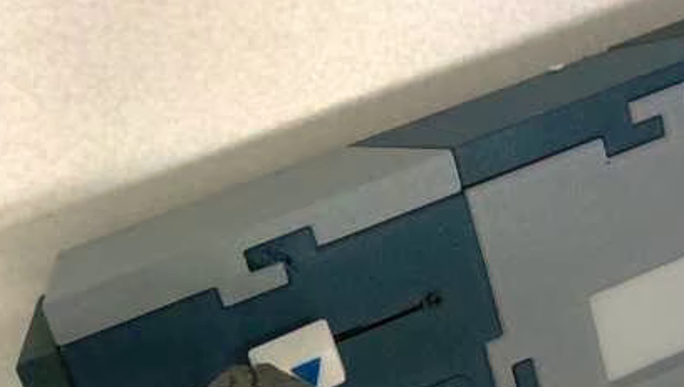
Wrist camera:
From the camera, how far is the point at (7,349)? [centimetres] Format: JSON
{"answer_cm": 22.2}
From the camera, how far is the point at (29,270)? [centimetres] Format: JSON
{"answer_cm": 22.4}
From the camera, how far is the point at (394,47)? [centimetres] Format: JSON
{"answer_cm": 26.1}
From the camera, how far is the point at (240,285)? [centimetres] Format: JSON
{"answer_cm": 16.0}
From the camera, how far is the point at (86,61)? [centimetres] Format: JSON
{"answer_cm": 22.6}
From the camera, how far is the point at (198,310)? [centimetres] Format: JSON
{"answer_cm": 15.7}
